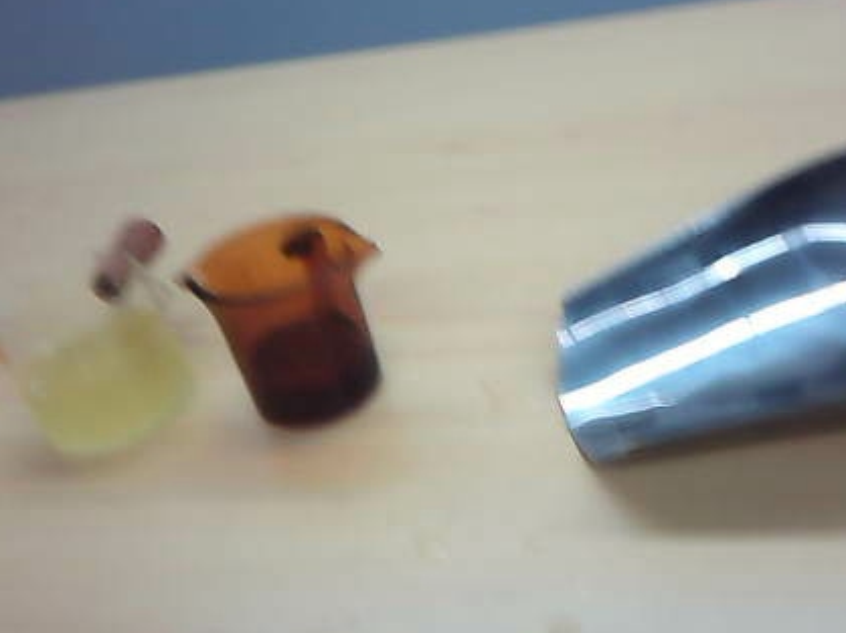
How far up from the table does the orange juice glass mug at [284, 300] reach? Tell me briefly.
It stands 5.8 cm high.
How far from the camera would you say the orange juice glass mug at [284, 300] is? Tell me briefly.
That's 30.5 cm.
